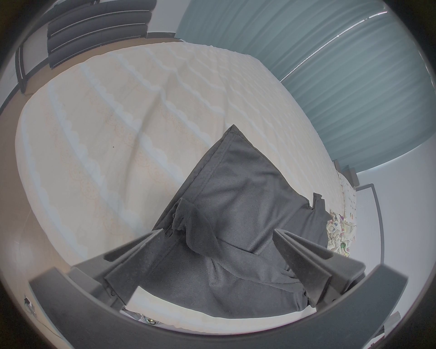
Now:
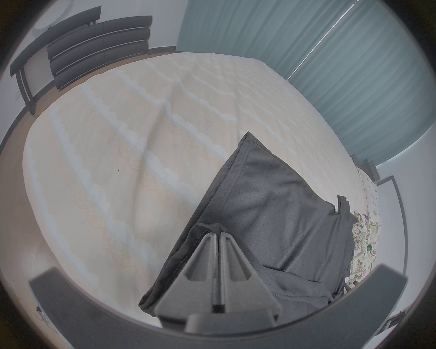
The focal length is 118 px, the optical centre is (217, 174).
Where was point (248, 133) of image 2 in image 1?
[233, 125]
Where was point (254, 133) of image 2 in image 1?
[238, 126]
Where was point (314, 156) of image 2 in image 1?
[294, 154]
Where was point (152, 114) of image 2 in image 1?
[148, 99]
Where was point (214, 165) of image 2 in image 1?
[200, 151]
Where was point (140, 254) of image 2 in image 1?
[129, 223]
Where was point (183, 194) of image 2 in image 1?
[170, 172]
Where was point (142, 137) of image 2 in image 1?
[138, 119]
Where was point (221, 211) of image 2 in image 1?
[203, 190]
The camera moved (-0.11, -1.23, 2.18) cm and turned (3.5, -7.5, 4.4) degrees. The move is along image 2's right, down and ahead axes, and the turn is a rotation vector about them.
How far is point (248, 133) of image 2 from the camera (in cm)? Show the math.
Match in image 1: (233, 125)
Lens distortion: small
With the camera's turn undone = (233, 125) rotated by (-3.5, 7.5, -4.4) degrees = (245, 131)
Shift in x = 245 - 248 = -3 px, too small to triangulate
Depth by eye ≈ 20.6 cm
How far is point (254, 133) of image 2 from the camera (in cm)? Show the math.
Match in image 1: (238, 126)
Lens distortion: small
With the camera's turn undone = (238, 126) rotated by (-3.5, 7.5, -4.4) degrees = (250, 131)
Shift in x = 250 - 254 = -4 px, too small to triangulate
Depth by eye ≈ 22.1 cm
